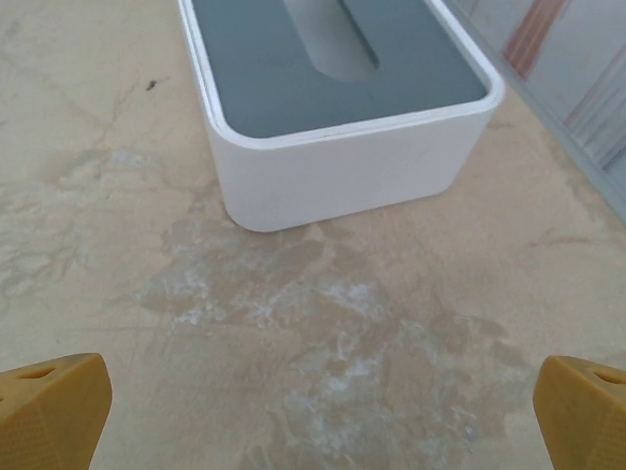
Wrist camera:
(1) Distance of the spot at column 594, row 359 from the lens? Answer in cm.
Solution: Approximately 18.0 cm.
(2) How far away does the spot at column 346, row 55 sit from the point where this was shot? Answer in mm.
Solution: Approximately 187 mm.
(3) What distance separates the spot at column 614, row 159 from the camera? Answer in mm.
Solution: Approximately 287 mm.
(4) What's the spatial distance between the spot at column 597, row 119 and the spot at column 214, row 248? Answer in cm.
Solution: Approximately 27.8 cm.
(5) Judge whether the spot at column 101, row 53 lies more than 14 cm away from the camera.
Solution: Yes.
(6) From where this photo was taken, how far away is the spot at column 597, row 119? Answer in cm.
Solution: Approximately 29.1 cm.
